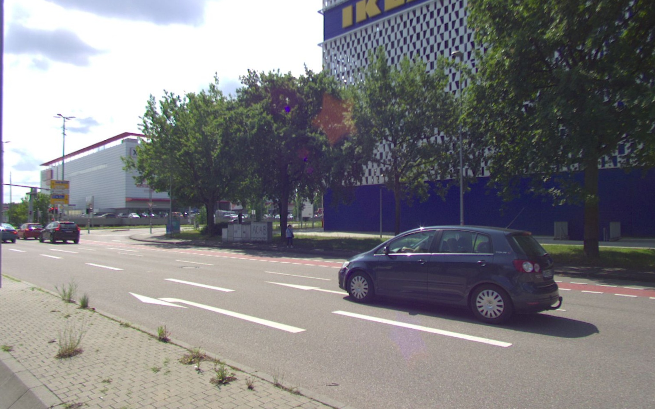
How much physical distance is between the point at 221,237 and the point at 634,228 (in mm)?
34056

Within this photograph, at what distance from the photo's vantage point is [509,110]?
669 inches

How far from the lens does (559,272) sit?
248 inches

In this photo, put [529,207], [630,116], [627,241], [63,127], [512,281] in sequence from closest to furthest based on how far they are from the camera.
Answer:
1. [512,281]
2. [630,116]
3. [627,241]
4. [529,207]
5. [63,127]

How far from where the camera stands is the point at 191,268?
15.3 m

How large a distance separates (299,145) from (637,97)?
17.3 m

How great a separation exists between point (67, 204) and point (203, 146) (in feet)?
94.5

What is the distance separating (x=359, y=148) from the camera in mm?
27924

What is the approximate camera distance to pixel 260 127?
26.5m

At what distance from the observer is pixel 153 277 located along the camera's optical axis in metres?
11.9

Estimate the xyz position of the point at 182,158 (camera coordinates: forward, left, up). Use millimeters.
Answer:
(34385, 11656, 3548)

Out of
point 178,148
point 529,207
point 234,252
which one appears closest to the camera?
point 234,252

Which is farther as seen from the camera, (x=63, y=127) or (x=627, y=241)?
(x=63, y=127)

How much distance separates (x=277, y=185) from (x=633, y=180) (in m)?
24.5

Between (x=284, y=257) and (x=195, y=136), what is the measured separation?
22528mm

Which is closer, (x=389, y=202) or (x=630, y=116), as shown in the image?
(x=630, y=116)

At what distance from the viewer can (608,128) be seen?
52.5 ft

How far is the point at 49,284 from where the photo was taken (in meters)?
9.67

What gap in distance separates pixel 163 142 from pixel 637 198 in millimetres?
35281

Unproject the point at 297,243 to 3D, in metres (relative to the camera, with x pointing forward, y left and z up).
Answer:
(31.05, 2.18, -2.77)

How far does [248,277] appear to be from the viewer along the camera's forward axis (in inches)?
493

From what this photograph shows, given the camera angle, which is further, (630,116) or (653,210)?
(653,210)

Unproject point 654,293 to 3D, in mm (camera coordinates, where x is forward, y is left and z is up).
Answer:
(10904, -8156, -2162)
